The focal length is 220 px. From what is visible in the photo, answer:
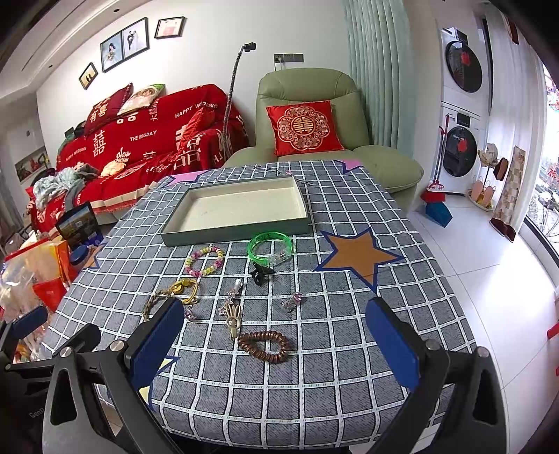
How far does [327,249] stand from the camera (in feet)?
1.169

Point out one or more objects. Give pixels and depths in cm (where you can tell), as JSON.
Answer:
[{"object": "pastel bead bracelet", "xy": [205, 260]}, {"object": "brown coil tie", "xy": [266, 346]}, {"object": "green bangle", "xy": [271, 248]}, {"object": "empty grey-green tray", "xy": [238, 228], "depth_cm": 37.9}]

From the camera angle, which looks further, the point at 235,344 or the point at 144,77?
the point at 144,77

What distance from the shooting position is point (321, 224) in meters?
0.414

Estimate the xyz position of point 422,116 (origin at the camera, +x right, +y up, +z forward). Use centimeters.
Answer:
(87.7, 72.0, 88.8)

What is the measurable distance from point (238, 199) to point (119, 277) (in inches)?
13.17

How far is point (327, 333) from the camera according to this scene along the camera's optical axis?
0.239 meters

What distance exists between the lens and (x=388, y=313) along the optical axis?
8.5 centimetres

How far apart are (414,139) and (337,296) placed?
1185 mm

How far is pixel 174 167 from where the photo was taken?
3.541 feet

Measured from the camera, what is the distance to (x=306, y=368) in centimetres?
20.6

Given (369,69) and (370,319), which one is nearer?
(370,319)

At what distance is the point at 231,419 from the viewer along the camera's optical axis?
162 mm

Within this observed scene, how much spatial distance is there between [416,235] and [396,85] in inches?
41.98

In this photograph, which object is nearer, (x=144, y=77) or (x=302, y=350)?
(x=302, y=350)

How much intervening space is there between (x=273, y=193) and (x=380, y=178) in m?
0.580

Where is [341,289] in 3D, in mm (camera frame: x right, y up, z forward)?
(96, -72, 289)

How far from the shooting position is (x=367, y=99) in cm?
119.9
